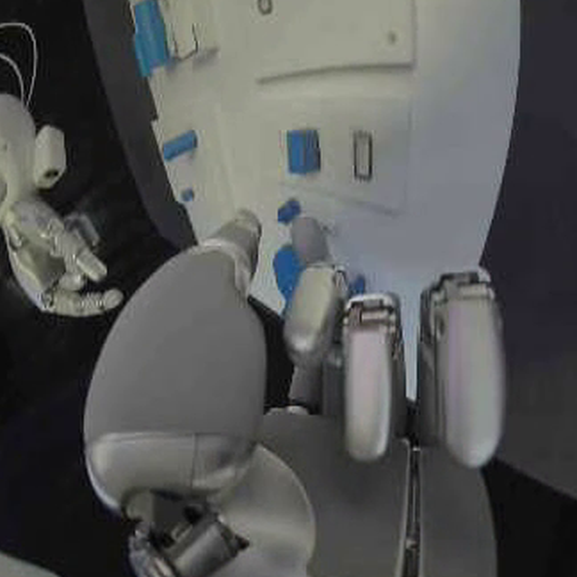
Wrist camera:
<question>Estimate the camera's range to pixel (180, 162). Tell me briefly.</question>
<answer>About 26.5 centimetres.</answer>
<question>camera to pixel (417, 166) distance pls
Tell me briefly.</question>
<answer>Pixel (417, 166) sits about 11.8 centimetres away.</answer>
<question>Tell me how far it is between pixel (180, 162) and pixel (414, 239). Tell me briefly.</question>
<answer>Roughly 26.5 centimetres in a straight line.</answer>
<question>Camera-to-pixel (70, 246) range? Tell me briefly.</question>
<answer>Looks like 18.4 centimetres.</answer>
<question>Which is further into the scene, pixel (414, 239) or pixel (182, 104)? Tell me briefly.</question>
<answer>The farther one is pixel (182, 104).</answer>
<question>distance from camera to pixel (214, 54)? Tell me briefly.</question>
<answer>Approximately 15.7 centimetres.</answer>
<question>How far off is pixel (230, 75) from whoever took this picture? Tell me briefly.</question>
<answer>15.9 centimetres.</answer>
